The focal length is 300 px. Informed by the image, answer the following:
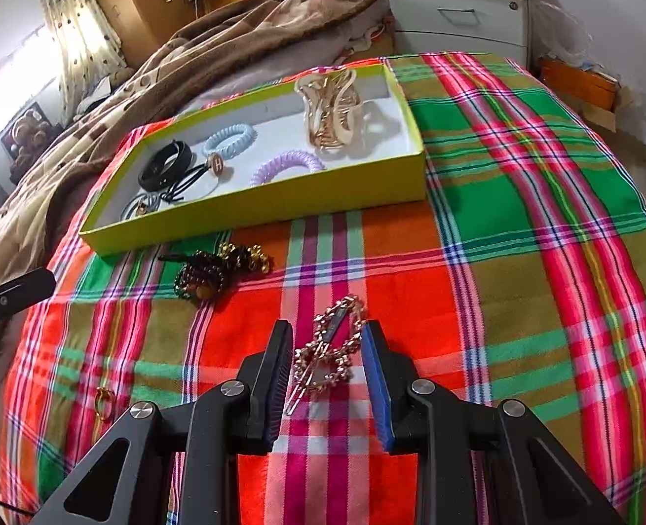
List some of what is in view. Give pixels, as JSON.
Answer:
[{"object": "gold chain hair clip", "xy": [328, 349]}]

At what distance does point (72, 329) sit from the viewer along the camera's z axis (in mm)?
185

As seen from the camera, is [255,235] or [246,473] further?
[255,235]

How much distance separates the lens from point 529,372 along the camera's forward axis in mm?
102

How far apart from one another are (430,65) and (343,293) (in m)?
0.28

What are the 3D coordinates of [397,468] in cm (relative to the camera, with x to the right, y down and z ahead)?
(2.9, 8.1, 9.7)

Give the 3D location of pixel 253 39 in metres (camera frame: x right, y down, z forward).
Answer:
(-0.157, -0.495, 0.532)

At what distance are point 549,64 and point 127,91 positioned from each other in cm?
146.0

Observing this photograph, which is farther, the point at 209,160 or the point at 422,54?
the point at 422,54

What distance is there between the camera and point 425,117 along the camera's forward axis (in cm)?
21.8

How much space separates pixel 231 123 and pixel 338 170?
0.19m

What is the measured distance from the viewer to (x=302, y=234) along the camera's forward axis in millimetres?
178

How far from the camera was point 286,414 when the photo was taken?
12.1cm

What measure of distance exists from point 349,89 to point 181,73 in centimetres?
50.4

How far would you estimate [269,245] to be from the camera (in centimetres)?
17.9

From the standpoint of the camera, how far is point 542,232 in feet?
0.44

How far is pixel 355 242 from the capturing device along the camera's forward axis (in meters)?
0.17

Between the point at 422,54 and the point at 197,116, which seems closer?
the point at 197,116
